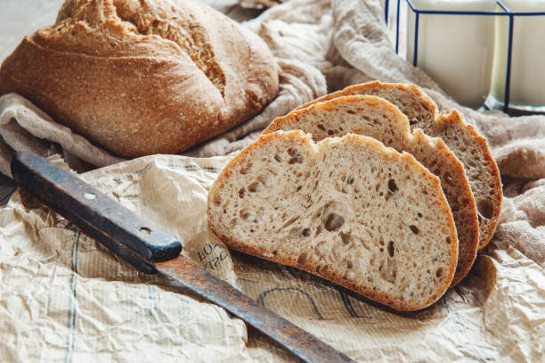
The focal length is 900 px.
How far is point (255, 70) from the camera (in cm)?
63.8
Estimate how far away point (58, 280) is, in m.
0.454
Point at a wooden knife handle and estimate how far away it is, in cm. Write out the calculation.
Pixel: (95, 213)
Edges: (12, 161), (172, 258)
Span in the image = sqrt((172 - 12)**2 + (258 - 161)**2) = 187 px
Real span ~ 10.1 cm
Distance from the camera = focal length * real span / span in the image = 900 * 10.1 / 187 = 48.6 cm
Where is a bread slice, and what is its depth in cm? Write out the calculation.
Pixel: (339, 214)
Edges: (220, 175), (457, 253)
Span in the image = sqrt((457 - 220)**2 + (253 - 175)**2) = 250 px
Real span ~ 13.2 cm
Distance from the camera = focal length * real span / span in the image = 900 * 13.2 / 250 = 47.5 cm
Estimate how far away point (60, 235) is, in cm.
49.4
